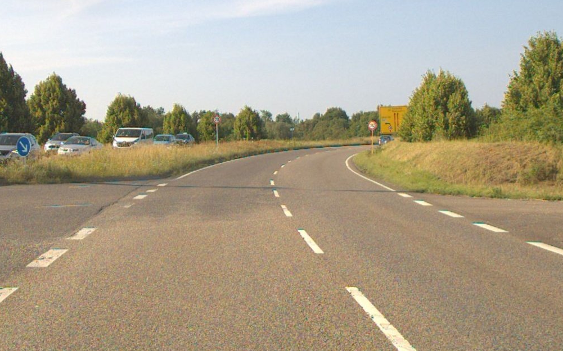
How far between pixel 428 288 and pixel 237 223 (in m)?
6.96

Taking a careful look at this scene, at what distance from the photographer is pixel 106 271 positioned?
10.3 metres

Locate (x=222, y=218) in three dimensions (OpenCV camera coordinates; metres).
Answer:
(-1.12, 0.78, 17.09)

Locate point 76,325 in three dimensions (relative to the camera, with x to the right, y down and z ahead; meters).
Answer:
(-1.66, 1.16, 7.33)

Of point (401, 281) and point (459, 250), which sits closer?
point (401, 281)

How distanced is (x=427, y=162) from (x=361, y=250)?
25434mm

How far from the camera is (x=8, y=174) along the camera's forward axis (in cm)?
2709

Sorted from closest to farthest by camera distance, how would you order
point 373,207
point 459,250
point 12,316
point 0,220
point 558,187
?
point 12,316 < point 459,250 < point 0,220 < point 373,207 < point 558,187

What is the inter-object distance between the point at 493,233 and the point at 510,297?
675 cm

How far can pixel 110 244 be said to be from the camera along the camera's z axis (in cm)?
1273

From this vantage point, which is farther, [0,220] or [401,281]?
[0,220]

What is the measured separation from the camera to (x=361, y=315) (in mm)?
8033

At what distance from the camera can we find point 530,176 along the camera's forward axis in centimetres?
3045

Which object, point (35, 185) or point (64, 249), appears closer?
point (64, 249)

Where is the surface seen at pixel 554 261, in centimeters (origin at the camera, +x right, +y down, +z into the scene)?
(357, 108, 1223)

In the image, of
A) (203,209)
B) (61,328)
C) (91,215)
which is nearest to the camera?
(61,328)

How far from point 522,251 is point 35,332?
823cm

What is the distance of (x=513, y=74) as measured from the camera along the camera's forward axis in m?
47.9

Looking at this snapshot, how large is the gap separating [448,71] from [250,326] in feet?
185

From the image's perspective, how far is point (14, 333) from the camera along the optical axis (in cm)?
701

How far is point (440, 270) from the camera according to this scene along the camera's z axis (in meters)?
11.0

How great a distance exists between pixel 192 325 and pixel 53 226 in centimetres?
830

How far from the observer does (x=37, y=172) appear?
2756cm
